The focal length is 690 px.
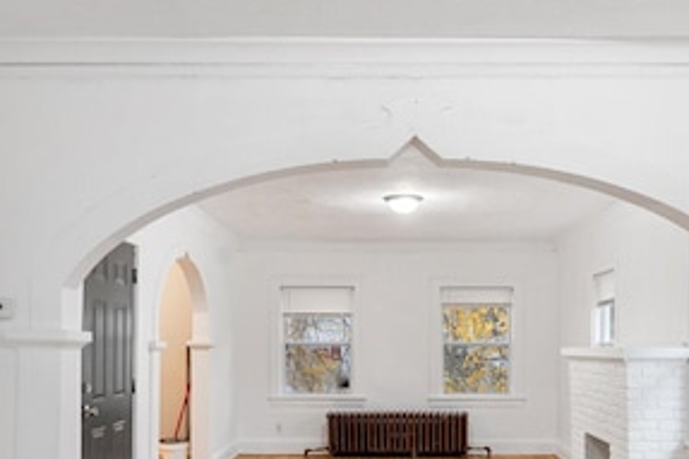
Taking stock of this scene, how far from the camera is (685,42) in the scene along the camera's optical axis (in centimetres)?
307

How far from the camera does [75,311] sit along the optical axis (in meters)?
3.52

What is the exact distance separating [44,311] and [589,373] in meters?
4.32

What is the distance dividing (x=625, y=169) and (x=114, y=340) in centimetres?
382

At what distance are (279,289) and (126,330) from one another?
387cm

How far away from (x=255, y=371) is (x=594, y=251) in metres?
4.62

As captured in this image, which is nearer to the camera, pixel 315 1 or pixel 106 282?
pixel 315 1

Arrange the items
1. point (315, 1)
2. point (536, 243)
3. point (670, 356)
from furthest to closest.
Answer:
point (536, 243) > point (670, 356) > point (315, 1)

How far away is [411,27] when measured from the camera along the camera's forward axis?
10.4 ft

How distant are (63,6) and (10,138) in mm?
700

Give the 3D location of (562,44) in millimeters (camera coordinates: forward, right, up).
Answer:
(3146, 991, 812)

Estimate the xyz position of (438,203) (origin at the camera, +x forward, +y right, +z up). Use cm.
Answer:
(674, 93, 23)

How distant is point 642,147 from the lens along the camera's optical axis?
309 centimetres

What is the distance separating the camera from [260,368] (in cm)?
919

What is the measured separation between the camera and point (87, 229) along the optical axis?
3.40 meters

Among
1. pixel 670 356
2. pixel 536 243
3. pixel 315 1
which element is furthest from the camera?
pixel 536 243

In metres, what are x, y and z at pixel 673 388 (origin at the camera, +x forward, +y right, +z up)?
(4.67, 2.41, -1.15)

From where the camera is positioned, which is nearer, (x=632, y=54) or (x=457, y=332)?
(x=632, y=54)

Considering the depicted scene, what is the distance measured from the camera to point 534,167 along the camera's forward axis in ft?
10.4

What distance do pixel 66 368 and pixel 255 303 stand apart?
5.95 metres

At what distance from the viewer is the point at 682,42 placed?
307 centimetres

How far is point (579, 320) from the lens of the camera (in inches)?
301

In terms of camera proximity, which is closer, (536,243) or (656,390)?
(656,390)
